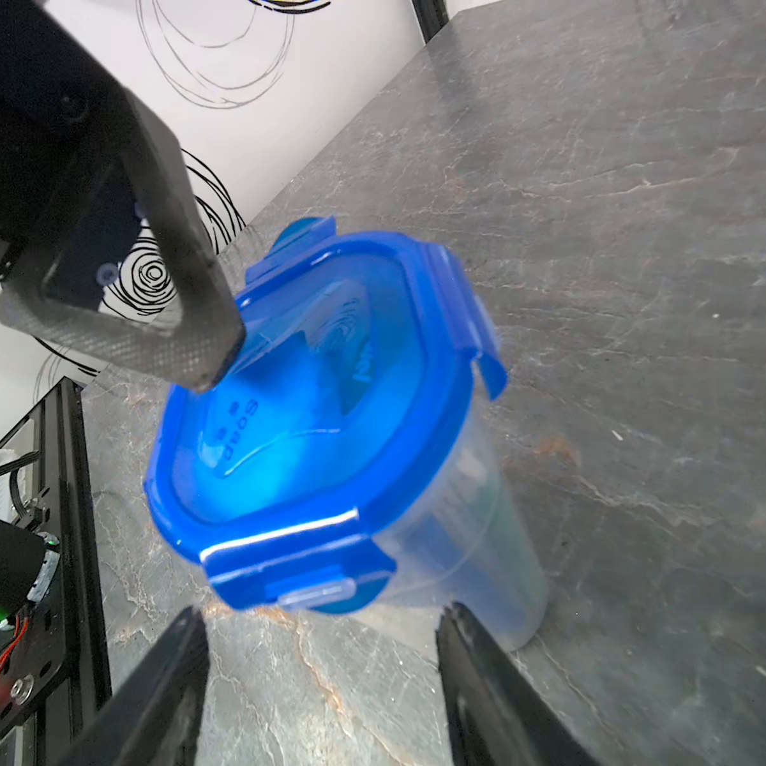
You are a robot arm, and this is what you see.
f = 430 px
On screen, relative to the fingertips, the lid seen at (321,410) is higher.
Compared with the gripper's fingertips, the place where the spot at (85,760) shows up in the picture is lower.
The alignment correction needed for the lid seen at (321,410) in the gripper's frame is 0.1 centimetres left and 4.4 centimetres up.
